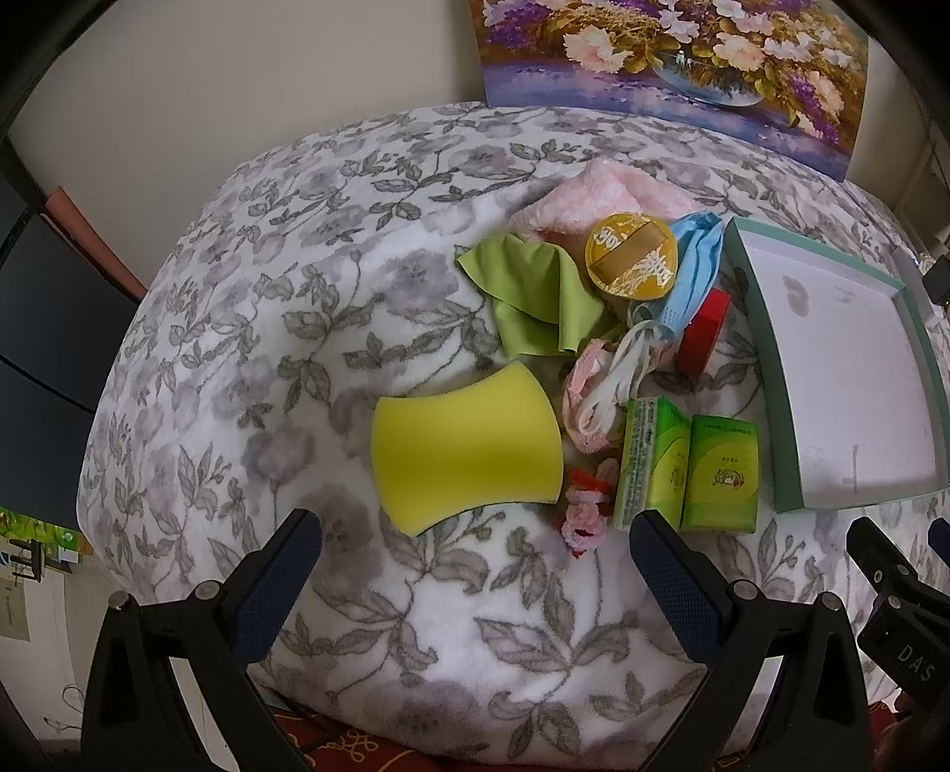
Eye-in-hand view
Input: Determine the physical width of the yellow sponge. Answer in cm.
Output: 6.0 cm
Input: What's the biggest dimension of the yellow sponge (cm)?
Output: 9.7 cm
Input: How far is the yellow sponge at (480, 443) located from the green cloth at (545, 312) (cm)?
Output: 9.6 cm
